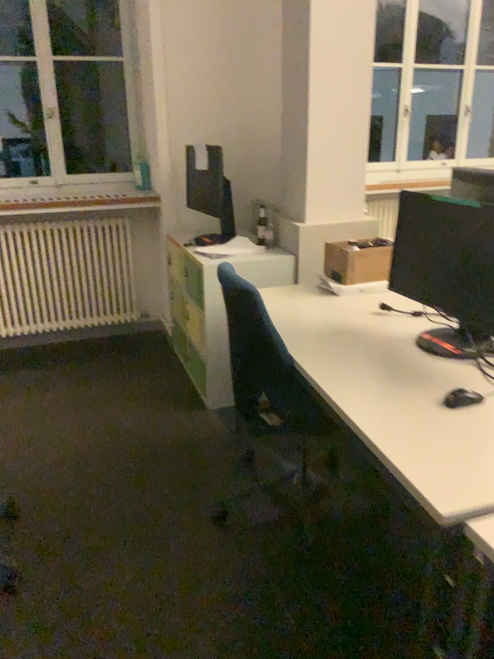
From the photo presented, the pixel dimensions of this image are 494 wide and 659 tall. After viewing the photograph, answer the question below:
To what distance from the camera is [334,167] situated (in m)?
2.78

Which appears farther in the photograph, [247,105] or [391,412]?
[247,105]

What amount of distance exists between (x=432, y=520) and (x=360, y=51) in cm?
231

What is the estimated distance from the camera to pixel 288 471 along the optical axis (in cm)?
231

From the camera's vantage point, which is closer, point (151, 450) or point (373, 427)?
point (373, 427)

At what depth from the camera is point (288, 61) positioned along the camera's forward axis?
2848 mm

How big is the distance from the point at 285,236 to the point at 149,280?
136cm

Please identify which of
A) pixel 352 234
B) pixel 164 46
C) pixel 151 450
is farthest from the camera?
pixel 164 46

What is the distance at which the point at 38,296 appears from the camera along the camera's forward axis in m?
3.69

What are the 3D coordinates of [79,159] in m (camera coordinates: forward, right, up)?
(4.46, -1.35, 1.33)

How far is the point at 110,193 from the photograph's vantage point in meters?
3.57

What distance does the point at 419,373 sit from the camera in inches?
65.4

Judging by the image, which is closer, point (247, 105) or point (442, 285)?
point (442, 285)

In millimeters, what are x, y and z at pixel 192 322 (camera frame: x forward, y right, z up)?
(3074, -298, 3)

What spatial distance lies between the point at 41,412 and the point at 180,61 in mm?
2172

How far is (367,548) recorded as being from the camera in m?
1.96

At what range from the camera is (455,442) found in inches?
50.9

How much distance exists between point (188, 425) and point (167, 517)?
2.36 ft

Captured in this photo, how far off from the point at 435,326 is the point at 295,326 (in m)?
0.51

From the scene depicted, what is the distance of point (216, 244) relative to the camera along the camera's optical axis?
10.1 ft

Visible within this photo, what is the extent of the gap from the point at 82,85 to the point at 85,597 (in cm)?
383

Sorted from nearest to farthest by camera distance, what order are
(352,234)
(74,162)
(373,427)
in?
(373,427), (352,234), (74,162)

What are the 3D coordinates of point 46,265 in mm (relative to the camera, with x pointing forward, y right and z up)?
(3648, -1332, 381)
